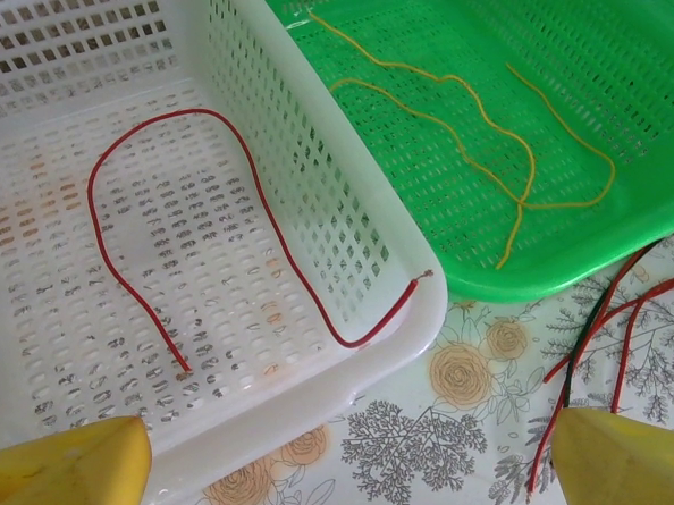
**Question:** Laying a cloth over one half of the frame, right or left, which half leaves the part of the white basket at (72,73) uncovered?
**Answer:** Right

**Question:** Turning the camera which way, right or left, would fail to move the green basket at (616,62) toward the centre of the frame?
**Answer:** Left

